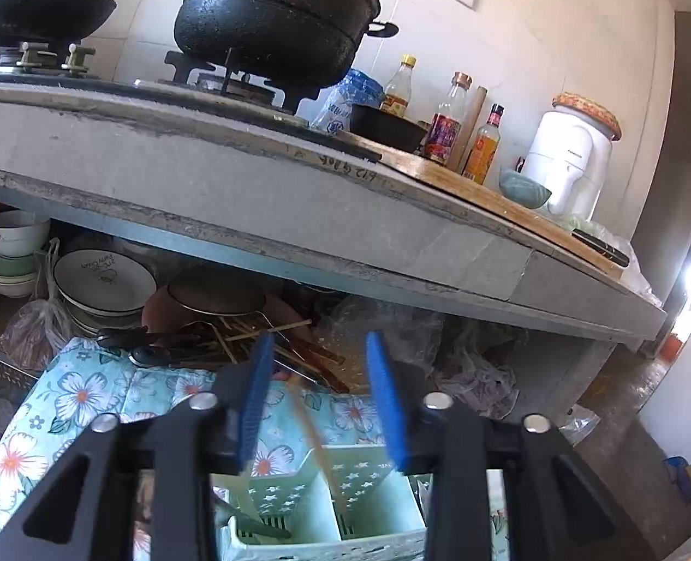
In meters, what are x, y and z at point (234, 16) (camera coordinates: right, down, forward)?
(-0.118, -0.290, 0.270)

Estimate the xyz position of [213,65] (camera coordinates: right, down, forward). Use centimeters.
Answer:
(-18.8, -31.0, 38.5)

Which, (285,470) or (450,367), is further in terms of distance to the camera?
(450,367)

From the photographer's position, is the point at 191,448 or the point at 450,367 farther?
the point at 450,367

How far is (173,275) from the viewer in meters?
0.576

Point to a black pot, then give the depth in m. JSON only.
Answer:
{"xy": [277, 8], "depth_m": 0.273}

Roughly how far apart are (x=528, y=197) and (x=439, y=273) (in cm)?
42.5

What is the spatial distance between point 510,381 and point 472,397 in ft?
0.329

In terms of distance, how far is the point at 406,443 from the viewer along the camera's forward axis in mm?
73

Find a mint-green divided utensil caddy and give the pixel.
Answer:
(326, 548)

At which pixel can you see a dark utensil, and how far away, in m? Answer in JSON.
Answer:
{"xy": [255, 525], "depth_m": 0.178}

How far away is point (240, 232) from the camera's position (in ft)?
0.705

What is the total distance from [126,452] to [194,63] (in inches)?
19.60

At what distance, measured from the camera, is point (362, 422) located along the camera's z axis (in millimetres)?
387

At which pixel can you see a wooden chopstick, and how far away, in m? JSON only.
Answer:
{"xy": [320, 450], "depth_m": 0.187}

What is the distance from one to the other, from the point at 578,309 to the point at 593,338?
226 mm

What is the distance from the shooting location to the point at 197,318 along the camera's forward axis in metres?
0.521

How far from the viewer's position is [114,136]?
16.3 cm

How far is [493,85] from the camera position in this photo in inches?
28.58

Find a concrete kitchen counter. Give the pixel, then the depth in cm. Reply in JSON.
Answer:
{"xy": [266, 183], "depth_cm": 20.2}

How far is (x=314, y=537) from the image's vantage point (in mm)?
181

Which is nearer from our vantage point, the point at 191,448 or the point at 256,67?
the point at 191,448
